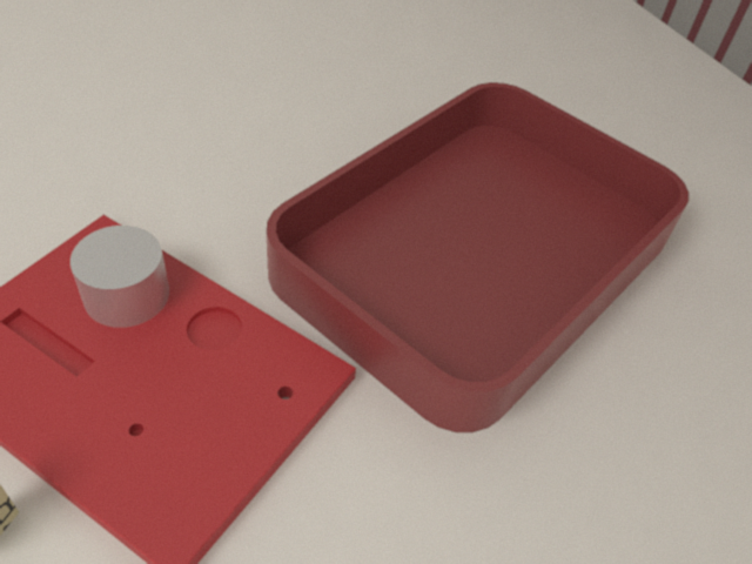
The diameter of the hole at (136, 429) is 0.6 cm.
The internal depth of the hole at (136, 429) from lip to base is 0.5 cm.
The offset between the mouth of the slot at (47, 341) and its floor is 0.4 cm.
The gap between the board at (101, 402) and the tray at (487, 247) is 0.6 cm.
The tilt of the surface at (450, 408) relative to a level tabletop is 90°.
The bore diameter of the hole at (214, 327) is 2.5 cm.
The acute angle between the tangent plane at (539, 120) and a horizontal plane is 90°.
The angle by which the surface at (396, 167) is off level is 90°.
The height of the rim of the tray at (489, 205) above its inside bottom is 2.8 cm.
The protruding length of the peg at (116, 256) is 2.6 cm.
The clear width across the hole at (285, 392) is 0.7 cm.
